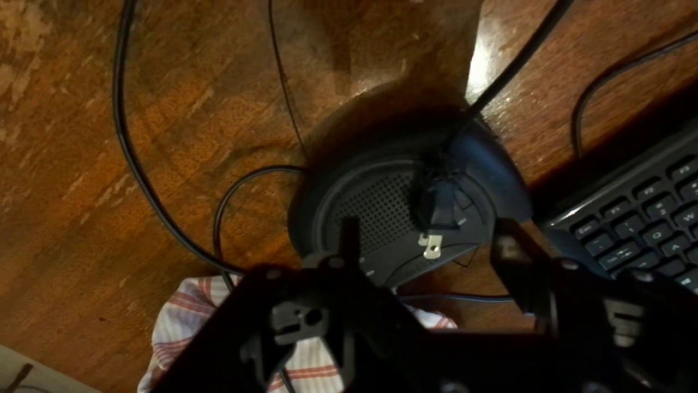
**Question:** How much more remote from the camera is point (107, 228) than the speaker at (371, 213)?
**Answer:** 7.4cm

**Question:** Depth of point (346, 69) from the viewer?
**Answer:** 22.0cm

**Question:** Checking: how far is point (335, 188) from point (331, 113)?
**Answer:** 5.2cm

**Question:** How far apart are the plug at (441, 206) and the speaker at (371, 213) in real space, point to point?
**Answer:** 4.4cm

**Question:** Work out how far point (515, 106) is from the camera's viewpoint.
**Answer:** 22.9cm

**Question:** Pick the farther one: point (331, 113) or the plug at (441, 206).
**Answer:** point (331, 113)

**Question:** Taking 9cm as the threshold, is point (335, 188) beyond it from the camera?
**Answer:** yes

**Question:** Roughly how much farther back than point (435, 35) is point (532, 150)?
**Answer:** 3.4cm

